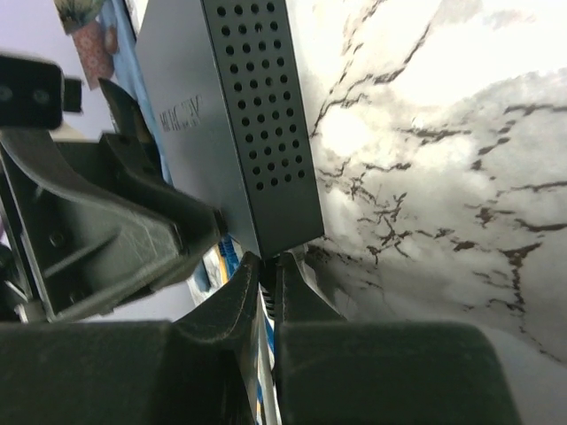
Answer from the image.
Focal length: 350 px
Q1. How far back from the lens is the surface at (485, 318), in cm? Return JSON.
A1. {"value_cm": 7.2}

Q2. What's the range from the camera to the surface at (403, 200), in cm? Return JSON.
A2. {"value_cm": 8.3}

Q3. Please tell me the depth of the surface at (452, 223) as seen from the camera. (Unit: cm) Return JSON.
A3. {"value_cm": 7.2}

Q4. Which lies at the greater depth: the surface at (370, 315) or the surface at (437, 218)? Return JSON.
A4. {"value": "surface at (370, 315)"}

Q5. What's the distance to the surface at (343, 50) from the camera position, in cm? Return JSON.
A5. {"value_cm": 8.6}

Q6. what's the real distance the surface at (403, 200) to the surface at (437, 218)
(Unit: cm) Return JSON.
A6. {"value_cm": 1.0}

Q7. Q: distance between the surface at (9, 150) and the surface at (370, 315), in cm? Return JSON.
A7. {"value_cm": 17.7}

